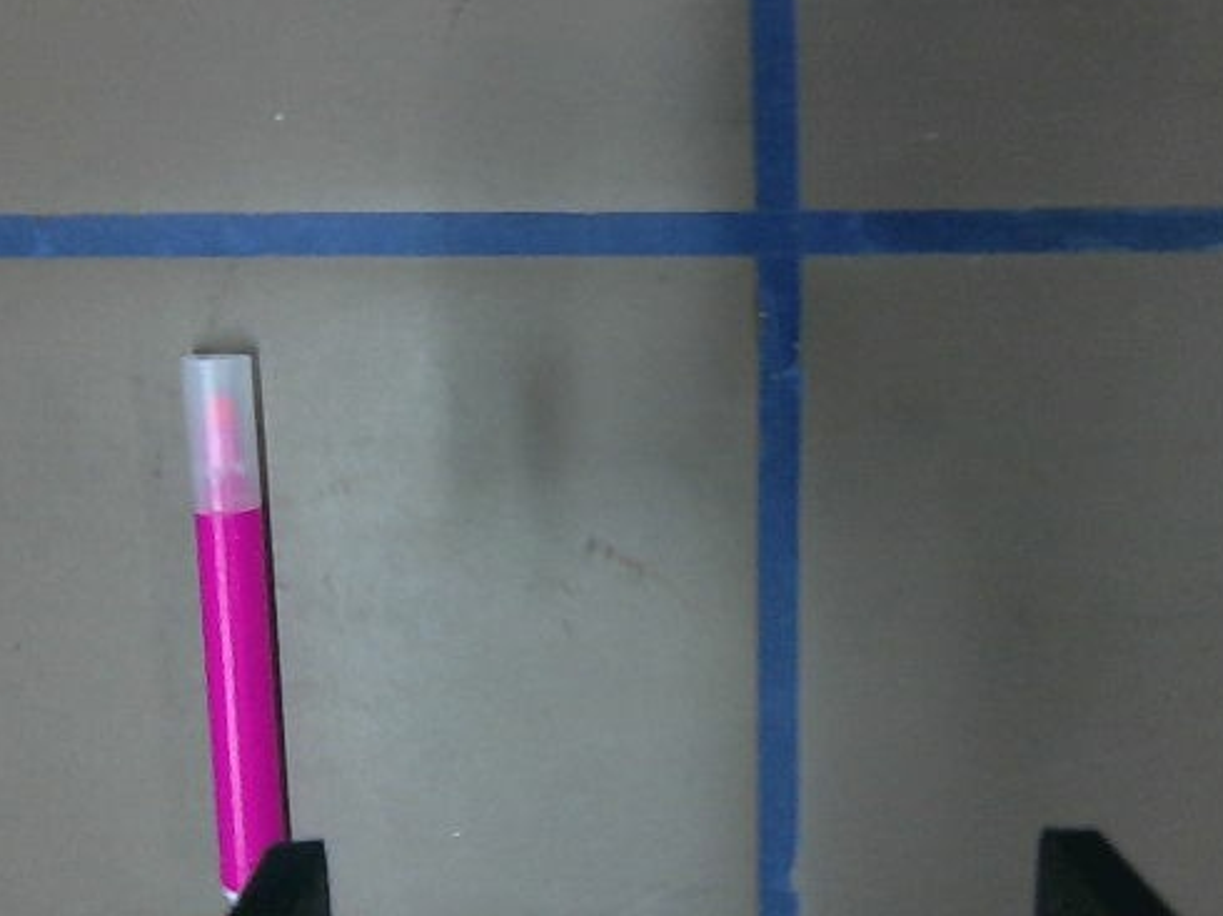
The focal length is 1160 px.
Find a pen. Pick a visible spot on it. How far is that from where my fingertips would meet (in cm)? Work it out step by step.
Where the fingertips would meet: pixel (675, 859), depth ≈ 16.0 cm
Pen: pixel (220, 400), depth ≈ 26.6 cm
Ahead = object depth − fingertip depth = 26.6 − 16.0 = 10.6 cm
Right of the fingertips ≈ -9.6 cm
Down from the fingertips ≈ -6.7 cm
Total distance = √(ahead² + right² + down²) = √(10.6² + (-9.6)² + (-6.7)²) = 15.8 cm
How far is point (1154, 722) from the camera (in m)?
0.276
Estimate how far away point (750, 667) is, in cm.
27.7
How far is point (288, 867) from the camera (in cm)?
13.6
